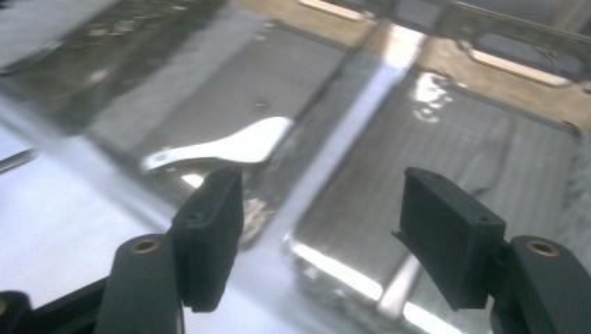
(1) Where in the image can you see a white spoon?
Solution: (230, 146)
